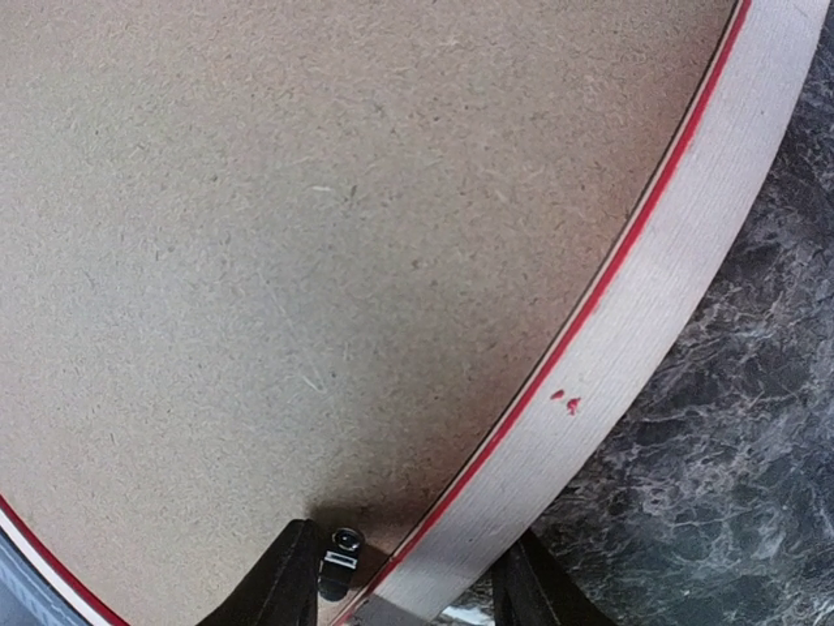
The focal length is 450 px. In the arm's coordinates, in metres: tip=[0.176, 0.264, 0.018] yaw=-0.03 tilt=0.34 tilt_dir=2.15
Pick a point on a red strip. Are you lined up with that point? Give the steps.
Red strip: at (639, 228)
Spot straight below the gripper: (406, 540)
Gap right in the picture ≈ 0.044 m
Gap up in the picture ≈ 0.069 m
Picture right, in the arm's axes = (cos(yaw), sin(yaw)) = (cos(-0.03), sin(-0.03)) = (1.000, -0.030)
Picture up, in the arm's axes = (-sin(yaw), cos(yaw)) = (0.030, 1.000)
Move = gap right * picture right + gap up * picture up = 0.044 * (1.000, -0.030) + 0.069 * (0.030, 1.000) = (0.046, 0.068) m
Target = tip + move = (0.176, 0.264) + (0.046, 0.068) = (0.222, 0.332) m
Distance to move = sqrt(0.046^2 + 0.068^2) = 0.082 m
Lined up (within 0.02 m)? 0.082 >= 0.02, so no
